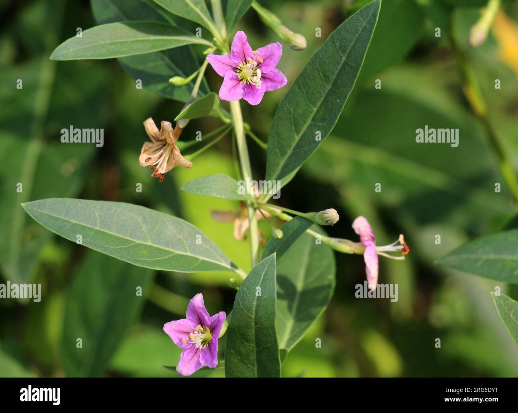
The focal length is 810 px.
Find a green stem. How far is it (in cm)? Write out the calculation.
Pixel: (245, 178)
Edges: (234, 100), (256, 263)
Size in pixels = sqrt((256 - 234)^2 + (263 - 100)^2) = 164 px
Real size: about 3.1 cm
Distance = focal length * real size / size in pixels = 810 * 3.1 / 164 = 15.3 cm
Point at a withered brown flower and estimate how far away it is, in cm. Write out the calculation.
Pixel: (162, 148)
Edges: (152, 118), (163, 179)
Size in pixels = sqrt((163 - 152)^2 + (179 - 118)^2) = 62 px
Real size: about 1.1 cm
Distance = focal length * real size / size in pixels = 810 * 1.1 / 62 = 14.4 cm
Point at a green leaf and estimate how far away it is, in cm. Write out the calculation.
Pixel: (131, 234)
Edges: (24, 204), (236, 266)
Size in pixels = sqrt((236 - 24)^2 + (266 - 204)^2) = 221 px
Real size: about 3.9 cm
Distance = focal length * real size / size in pixels = 810 * 3.9 / 221 = 14.3 cm
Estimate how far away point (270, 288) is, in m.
0.13
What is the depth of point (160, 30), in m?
0.15
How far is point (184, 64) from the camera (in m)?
0.17
